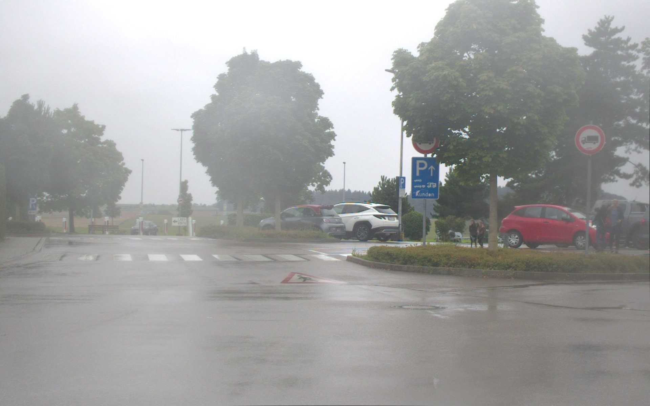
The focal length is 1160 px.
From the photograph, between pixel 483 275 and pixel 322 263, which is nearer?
pixel 483 275

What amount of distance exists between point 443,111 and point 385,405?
16.0m

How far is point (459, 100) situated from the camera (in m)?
23.0

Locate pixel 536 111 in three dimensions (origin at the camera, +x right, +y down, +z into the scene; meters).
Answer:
(4.24, -1.73, 23.04)

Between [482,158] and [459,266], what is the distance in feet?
7.34

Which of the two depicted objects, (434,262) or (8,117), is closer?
(434,262)

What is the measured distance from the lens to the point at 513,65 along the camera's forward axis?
23335 millimetres

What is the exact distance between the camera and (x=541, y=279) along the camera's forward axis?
22.1 m

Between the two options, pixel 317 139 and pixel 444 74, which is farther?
pixel 317 139

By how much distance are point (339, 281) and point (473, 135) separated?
204 inches

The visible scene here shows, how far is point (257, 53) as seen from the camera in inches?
2139

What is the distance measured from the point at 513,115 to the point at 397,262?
4017mm

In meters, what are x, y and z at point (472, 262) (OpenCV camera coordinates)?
(2.96, 1.25, 22.89)

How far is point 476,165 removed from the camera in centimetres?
2463

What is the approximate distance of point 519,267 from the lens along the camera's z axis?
22531mm

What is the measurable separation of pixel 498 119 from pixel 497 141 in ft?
1.54

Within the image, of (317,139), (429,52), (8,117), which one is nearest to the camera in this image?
(429,52)

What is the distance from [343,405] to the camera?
827 centimetres

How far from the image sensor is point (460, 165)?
2468 centimetres

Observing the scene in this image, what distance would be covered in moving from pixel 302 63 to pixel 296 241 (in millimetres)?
7203

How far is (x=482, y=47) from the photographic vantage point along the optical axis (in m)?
24.3

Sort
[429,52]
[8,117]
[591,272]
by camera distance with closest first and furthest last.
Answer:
[591,272], [429,52], [8,117]

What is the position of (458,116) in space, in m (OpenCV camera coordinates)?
(2.78, -1.67, 23.71)
